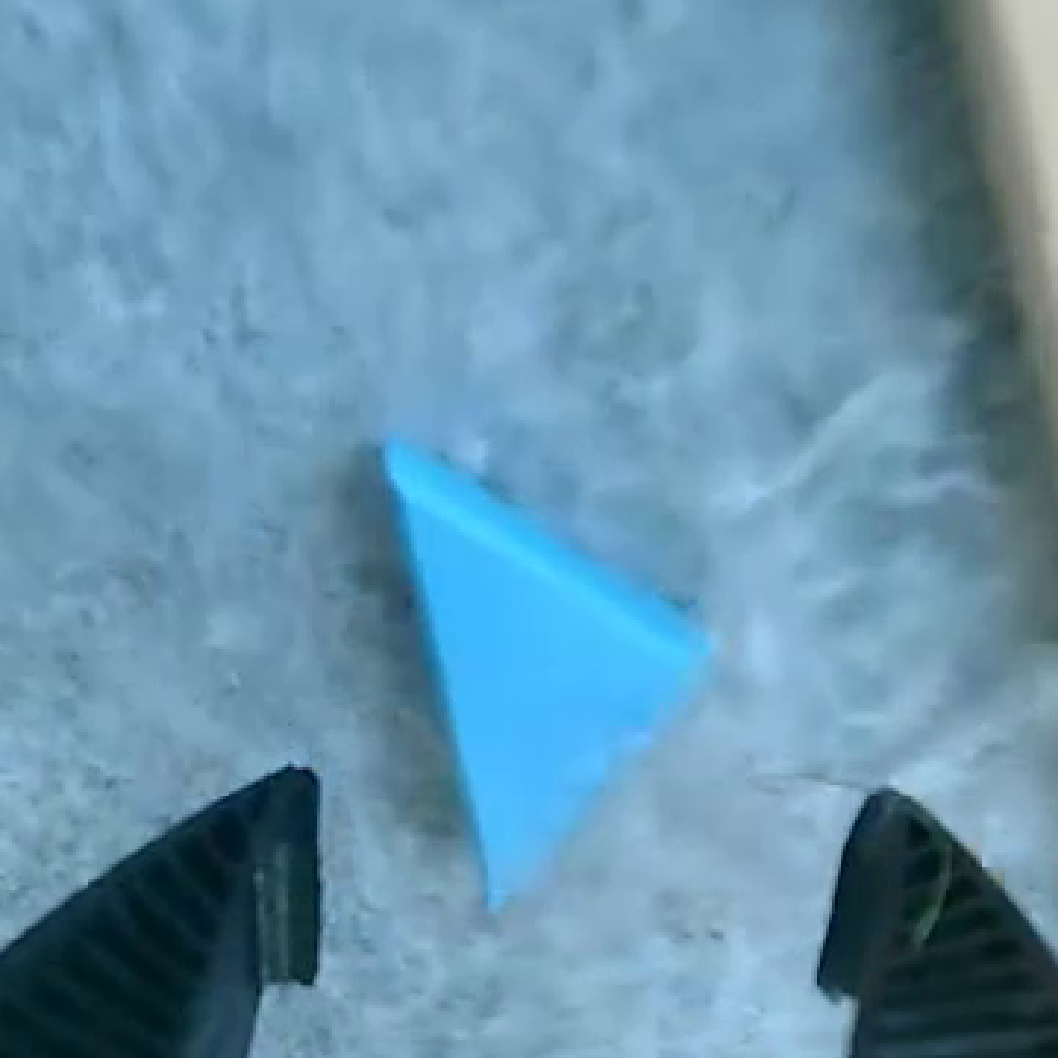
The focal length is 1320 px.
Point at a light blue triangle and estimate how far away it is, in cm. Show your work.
Location: (539, 650)
Edge pixels: (437, 676), (689, 616)
Apparent span = √((689 − 437)² + (676 − 616)²) = 259 px
Physical span ≈ 2.4 cm
Depth = focal length × physical span / apparent span = 1320 × 2.4 / 259 = 12.2 cm
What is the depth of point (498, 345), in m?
0.114
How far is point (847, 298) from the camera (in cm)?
11.3
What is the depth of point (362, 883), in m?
0.138
